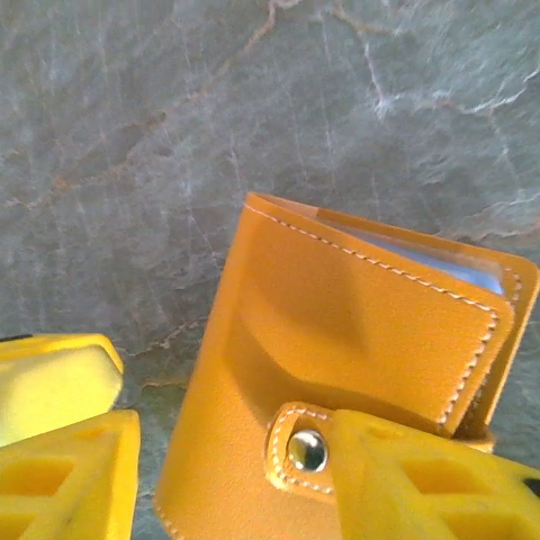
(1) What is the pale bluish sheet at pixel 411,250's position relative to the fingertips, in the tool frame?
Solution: Right: 1.6 inches / up: 1.2 inches / forward: 1.0 inches
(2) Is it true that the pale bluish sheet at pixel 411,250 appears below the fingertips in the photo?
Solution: No
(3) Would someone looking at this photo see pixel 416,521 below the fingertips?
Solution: Yes
